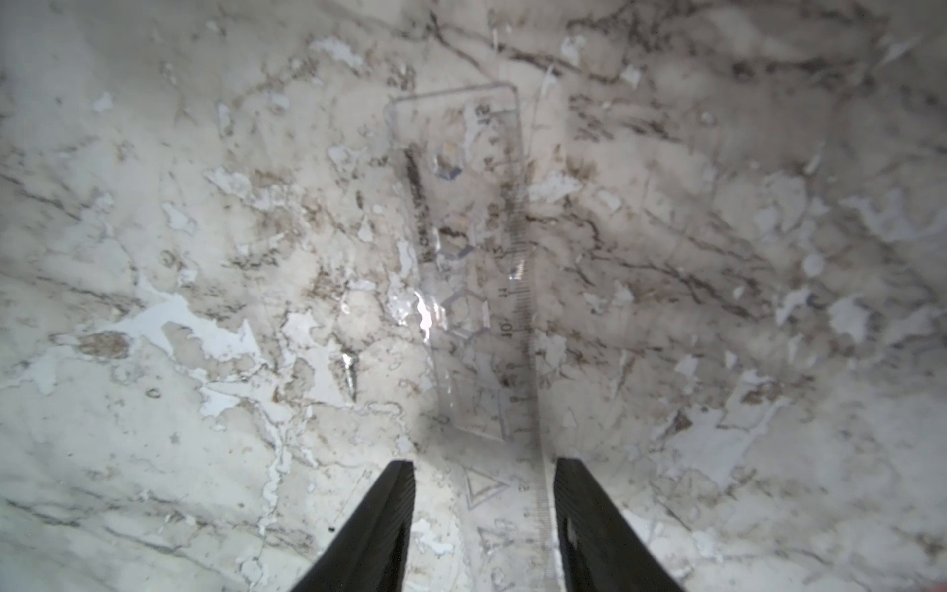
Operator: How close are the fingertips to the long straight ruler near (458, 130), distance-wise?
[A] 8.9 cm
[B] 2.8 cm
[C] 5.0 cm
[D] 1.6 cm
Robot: A
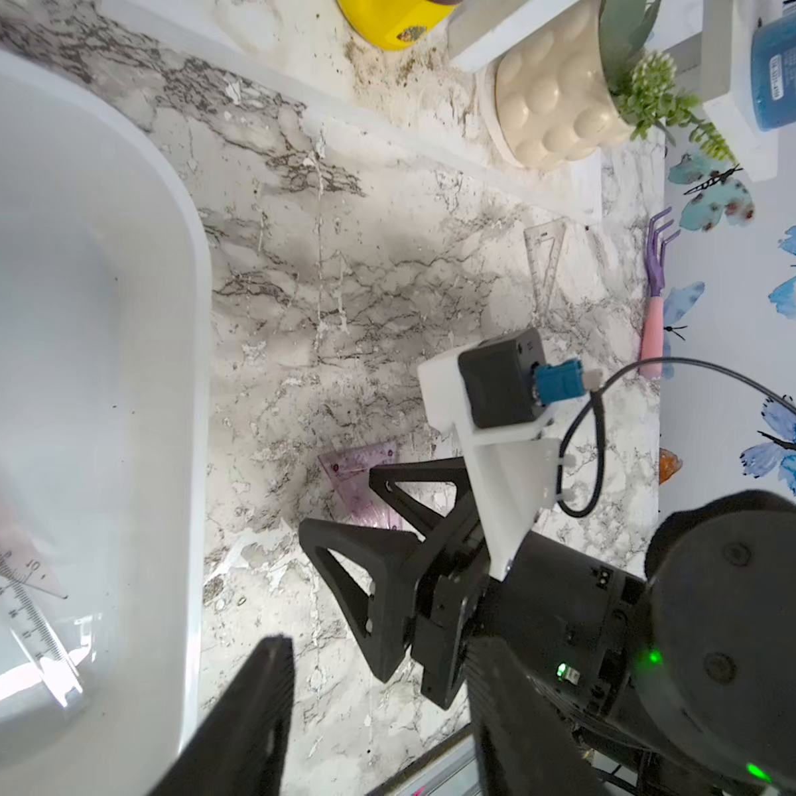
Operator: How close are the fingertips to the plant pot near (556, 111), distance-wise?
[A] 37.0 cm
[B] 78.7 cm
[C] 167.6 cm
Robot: A
